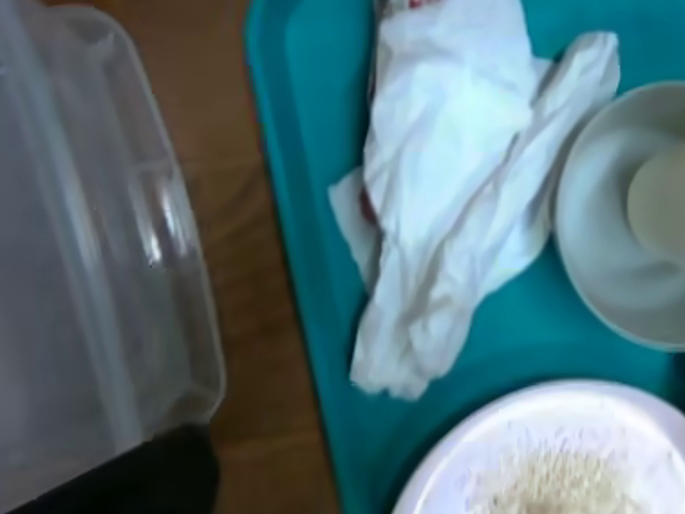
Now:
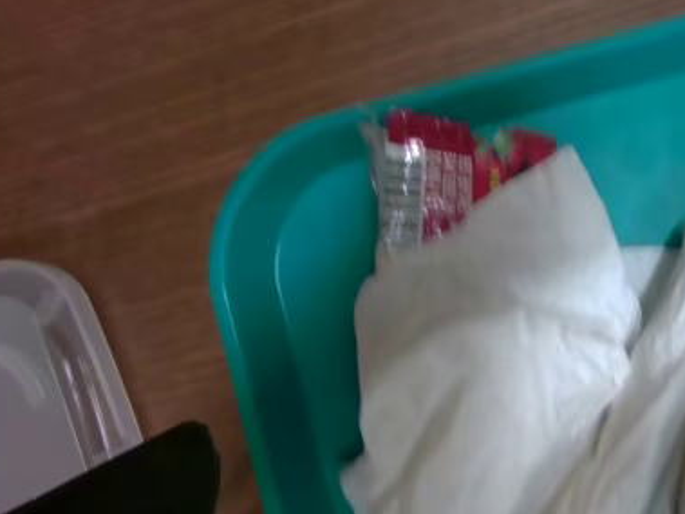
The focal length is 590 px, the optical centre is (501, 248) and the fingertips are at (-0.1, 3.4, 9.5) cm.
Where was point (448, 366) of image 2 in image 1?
[424, 94]
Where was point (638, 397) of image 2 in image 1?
[535, 127]
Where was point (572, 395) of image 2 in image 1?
[495, 126]
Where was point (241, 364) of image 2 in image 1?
[265, 96]
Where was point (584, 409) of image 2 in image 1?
[503, 135]
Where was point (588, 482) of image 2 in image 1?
[504, 174]
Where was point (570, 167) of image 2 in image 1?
out of view
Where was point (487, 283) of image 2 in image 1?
[450, 44]
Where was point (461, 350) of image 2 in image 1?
[432, 85]
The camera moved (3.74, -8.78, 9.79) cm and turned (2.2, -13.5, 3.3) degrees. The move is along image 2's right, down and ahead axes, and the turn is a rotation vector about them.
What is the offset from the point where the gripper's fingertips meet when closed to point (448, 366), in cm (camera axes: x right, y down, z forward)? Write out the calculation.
In image 1: (424, 94)
Lens distortion: small
Without the rotation = (424, 94) rotated by (-2.2, 13.5, -3.3) degrees = (556, 119)
Shift in y = 119 - 366 = -247 px
Pixels from centre = 119 - 248 = -129 px
Depth = (focal length × move down - pixels from centre × move ahead) / shift = (590 × (-8.78) - (-129) × 9.79) / (-247) = (-5180.2 - (-1262.91)) / (-247) = -3917.29 / (-247) = 15.9 cm
Right of the camera = (x - centre x) × depth / focal length = (448 - 501) × 15.9 / 590 = -1.4 cm
Down from the camera = (y - centre y) × depth / focal length = (366 - 248) × 15.9 / 590 = 3.2 cm
From the fingertips = (right, down, depth) - fingertips = (-1.4, 3.2, 15.9) - (-0.1, 3.4, 9.5) = (-1.3, -0.2, 6.4) cm
Between the fingers? no
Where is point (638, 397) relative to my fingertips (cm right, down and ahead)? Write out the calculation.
In image 1: (535, 127)
Lens distortion: small
Without the rotation = (535, 127) rotated by (-2.2, 13.5, -3.3) degrees = (671, 140)
Shift in y = 140 - 397 = -257 px
Pixels from centre = 140 - 248 = -108 px
Depth = (focal length × move down - pixels from centre × move ahead) / shift = (590 × (-8.78) - (-108) × 9.79) / (-257) = (-5180.2 - (-1057.32)) / (-257) = -4122.88 / (-257) = 16.0 cm
Right of the camera = (x - centre x) × depth / focal length = (638 - 501) × 16.0 / 590 = 3.7 cm
Down from the camera = (y - centre y) × depth / focal length = (397 - 248) × 16.0 / 590 = 4.0 cm
From the fingertips = (right, down, depth) - fingertips = (3.7, 4.0, 16.0) - (-0.1, 3.4, 9.5) = (3.8, 0.6, 6.5) cm
Between the fingers? no
